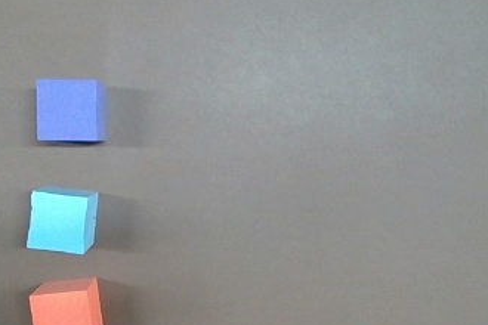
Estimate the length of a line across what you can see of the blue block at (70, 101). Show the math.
Real size ≈ 6.0 cm
Endpoints: (70, 79), (70, 141)
Size in pixels = 141 - 79 = 62 px
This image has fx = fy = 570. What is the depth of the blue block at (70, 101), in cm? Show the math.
Distance from the camera = focal length × real size / size in pixels = 570 × 6.0 / 62 = 55.2 cm
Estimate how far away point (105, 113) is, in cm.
61.8
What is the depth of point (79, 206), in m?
0.58
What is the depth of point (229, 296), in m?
0.65
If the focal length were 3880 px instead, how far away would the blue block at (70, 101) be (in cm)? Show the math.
Distance from the camera = focal length × real size / size in pixels = 3880 × 6.0 / 62 = 375.5 cm
